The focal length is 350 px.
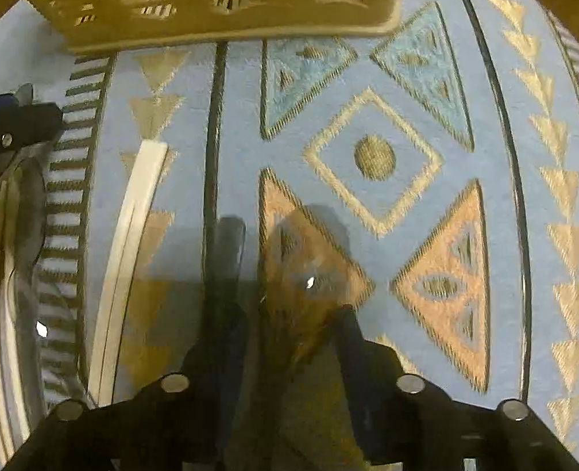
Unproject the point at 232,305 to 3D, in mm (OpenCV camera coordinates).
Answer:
(-22, 27, 136)

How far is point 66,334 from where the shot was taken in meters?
0.14

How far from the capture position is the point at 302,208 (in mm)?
140

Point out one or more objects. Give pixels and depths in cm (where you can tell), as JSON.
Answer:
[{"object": "clear amber-tinted spoon", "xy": [309, 281]}, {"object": "dark spoon", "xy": [228, 238], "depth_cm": 14.0}]

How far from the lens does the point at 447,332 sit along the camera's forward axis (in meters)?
0.13

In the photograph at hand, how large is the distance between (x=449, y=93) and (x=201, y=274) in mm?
137

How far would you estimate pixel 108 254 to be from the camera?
0.466 ft

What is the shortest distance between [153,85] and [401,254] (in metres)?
0.14

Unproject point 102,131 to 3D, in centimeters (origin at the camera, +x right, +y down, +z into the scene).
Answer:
(-9.2, -5.0, 15.1)

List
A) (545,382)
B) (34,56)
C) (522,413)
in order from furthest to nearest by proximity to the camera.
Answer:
(34,56), (545,382), (522,413)

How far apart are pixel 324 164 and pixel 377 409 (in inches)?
3.86

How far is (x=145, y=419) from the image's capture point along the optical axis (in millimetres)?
69

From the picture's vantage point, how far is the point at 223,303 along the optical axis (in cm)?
13.6

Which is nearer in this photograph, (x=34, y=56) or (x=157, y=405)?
(x=157, y=405)

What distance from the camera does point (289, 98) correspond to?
147mm

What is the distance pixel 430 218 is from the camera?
137 millimetres

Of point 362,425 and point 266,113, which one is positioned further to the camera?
point 266,113

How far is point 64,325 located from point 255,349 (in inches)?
3.66
